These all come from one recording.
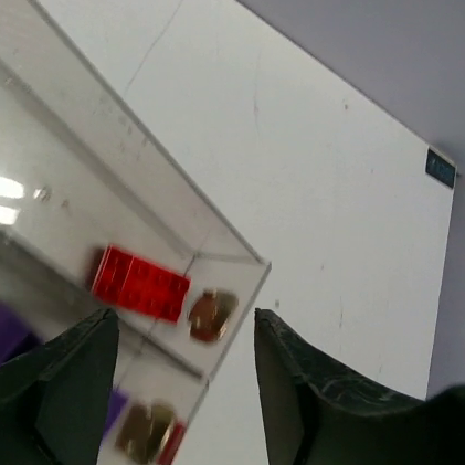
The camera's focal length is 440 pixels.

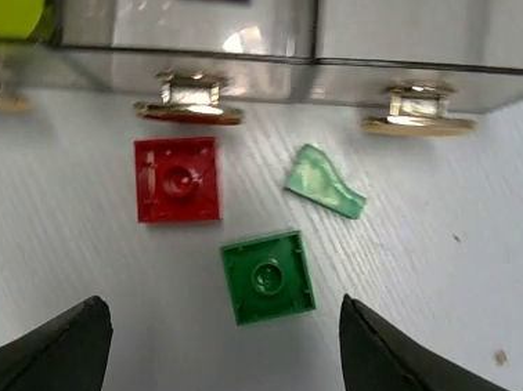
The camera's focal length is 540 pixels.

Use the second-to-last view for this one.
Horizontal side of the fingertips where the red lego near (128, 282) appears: left
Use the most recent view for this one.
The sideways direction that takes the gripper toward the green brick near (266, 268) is right.
